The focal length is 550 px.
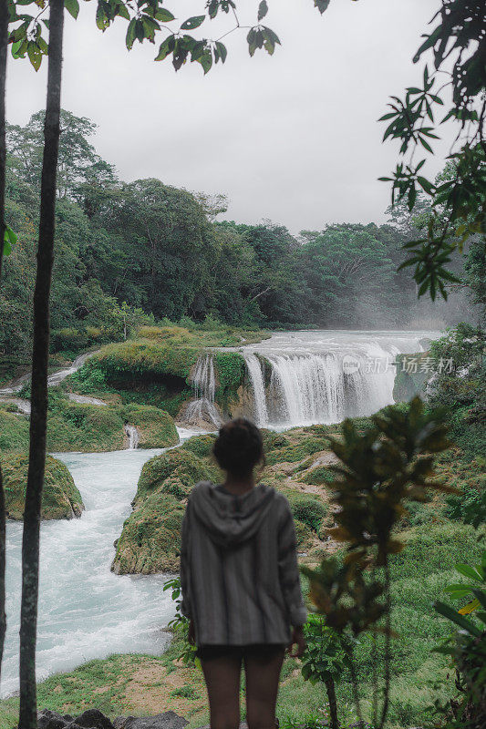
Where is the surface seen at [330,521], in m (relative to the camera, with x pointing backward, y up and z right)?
(-7.79, -2.21, 1.23)

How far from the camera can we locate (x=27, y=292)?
15.9 meters

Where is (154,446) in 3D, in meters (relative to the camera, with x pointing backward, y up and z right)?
(-13.50, -2.01, -2.15)

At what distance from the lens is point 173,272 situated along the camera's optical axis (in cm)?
2517

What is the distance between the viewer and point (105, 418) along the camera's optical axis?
13961 mm

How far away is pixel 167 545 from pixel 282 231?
96.7ft

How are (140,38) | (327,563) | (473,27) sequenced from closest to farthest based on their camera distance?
(327,563)
(473,27)
(140,38)

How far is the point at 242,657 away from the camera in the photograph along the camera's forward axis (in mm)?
1567

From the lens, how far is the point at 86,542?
7844 millimetres

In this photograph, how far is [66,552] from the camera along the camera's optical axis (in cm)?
750

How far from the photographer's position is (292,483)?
9.41m

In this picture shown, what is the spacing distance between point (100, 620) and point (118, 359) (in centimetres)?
1240

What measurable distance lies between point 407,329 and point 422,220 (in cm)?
3037

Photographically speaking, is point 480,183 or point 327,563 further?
point 480,183

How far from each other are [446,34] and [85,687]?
198 inches

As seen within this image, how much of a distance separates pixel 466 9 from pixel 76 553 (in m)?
7.41

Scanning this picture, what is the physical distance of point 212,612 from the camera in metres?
1.49

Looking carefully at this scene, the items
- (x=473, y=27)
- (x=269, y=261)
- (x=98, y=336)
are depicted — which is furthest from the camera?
(x=269, y=261)

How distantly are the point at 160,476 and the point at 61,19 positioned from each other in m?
7.36

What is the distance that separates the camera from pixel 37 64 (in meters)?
2.33

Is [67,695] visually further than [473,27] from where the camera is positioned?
Yes

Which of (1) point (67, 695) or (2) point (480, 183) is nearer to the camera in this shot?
(2) point (480, 183)

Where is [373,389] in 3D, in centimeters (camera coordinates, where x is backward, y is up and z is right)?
(-1800, -81, 423)
